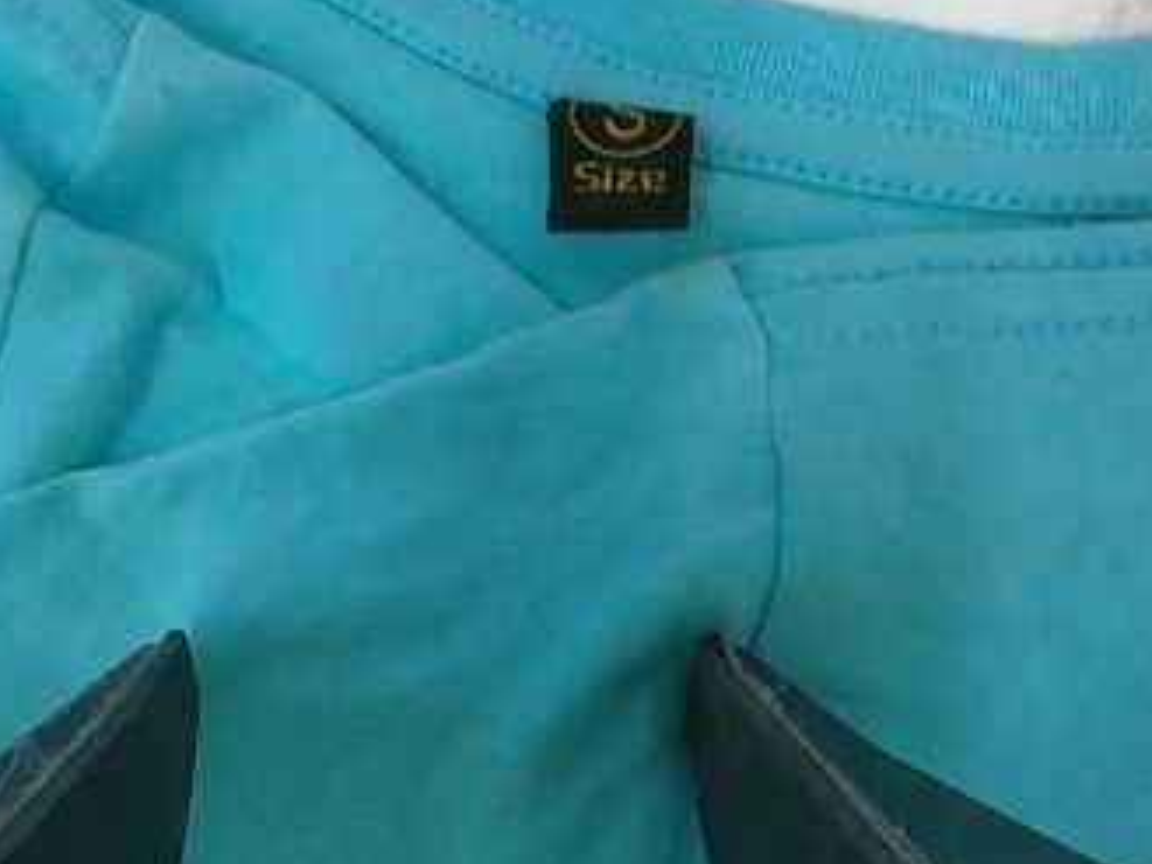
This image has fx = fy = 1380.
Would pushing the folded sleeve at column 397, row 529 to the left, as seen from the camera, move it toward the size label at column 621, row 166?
No
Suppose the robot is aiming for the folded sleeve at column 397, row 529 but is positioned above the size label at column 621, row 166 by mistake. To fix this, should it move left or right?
Left
